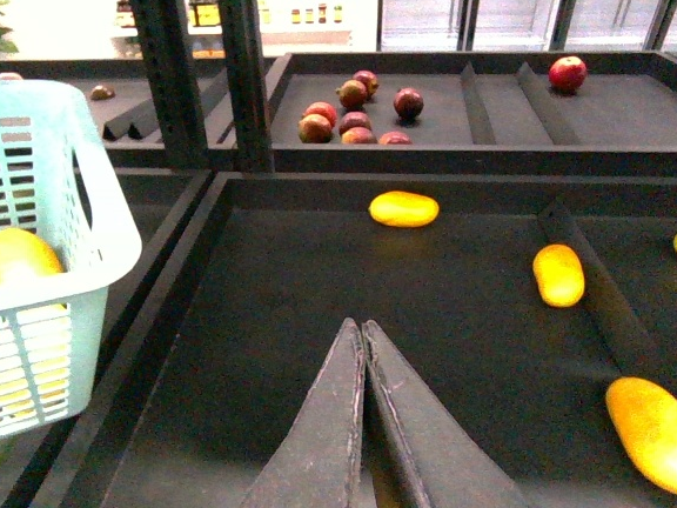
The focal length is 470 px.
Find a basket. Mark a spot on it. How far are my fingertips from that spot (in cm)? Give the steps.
Where the fingertips would meet: at (357, 336), depth ≈ 10.0 cm
Basket: at (21, 352), depth ≈ 29.8 cm
Forward = object depth - fingertip depth = 29.8 - 10.0 = 19.8 cm
Right of the fingertips ≈ -20.0 cm
Down from the fingertips ≈ 5.5 cm
Distance = sqrt(forward^2 + right^2 + down^2) = sqrt(19.8^2 + (-20.0)^2 + 5.5^2) = 28.7 cm
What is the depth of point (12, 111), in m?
0.42
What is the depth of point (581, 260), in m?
0.70
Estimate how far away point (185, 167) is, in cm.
94.3
